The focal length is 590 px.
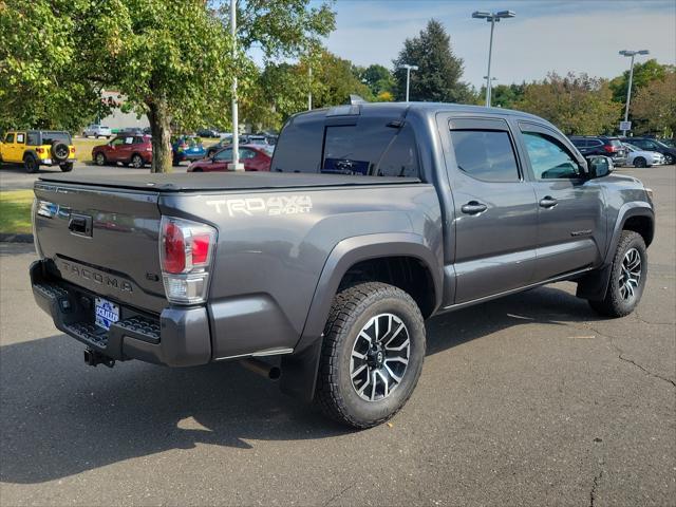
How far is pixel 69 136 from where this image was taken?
25859mm

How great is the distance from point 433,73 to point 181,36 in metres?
62.0

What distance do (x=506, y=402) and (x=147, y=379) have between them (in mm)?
2523

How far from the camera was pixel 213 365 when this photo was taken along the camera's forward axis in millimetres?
4535

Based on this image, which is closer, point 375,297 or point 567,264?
point 375,297

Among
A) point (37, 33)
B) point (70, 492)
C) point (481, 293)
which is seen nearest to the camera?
point (70, 492)

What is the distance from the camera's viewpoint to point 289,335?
3053 mm

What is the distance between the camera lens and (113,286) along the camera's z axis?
3172 millimetres

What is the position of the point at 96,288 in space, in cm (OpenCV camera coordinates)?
(-136, 20, 333)

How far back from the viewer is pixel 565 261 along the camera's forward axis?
4848 mm

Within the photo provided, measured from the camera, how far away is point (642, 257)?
19.3 ft

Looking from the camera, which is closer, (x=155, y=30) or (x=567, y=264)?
(x=567, y=264)

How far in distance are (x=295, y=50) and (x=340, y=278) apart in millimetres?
13253

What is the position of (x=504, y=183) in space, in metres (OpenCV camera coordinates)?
(1.21, -0.51, 4.30)

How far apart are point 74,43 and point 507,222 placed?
689 centimetres

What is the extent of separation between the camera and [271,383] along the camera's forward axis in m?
4.27

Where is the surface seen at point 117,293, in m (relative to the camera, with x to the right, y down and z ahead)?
(-1.18, 0.21, 3.16)

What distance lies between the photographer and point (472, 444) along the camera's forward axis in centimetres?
335

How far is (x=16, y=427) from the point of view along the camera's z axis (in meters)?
3.54

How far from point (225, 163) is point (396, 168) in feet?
54.3

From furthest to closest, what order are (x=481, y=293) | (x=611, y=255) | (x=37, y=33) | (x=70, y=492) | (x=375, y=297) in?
(x=37, y=33) → (x=611, y=255) → (x=481, y=293) → (x=375, y=297) → (x=70, y=492)

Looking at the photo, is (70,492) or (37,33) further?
(37,33)

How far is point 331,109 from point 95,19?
5055 mm
